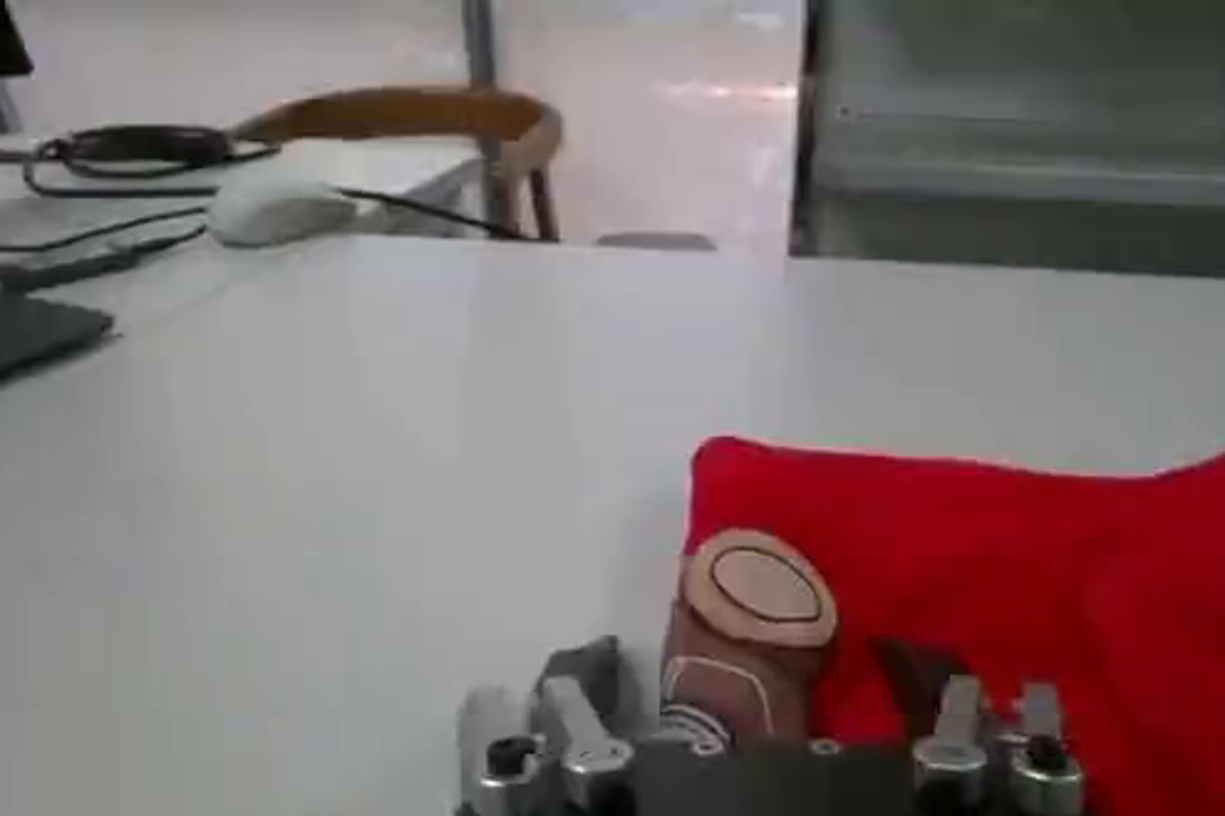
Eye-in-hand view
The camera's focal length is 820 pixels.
(1) Before I do anything, I need to know how wide the white mouse is. (in inches)
Solution: About 1.7 inches.
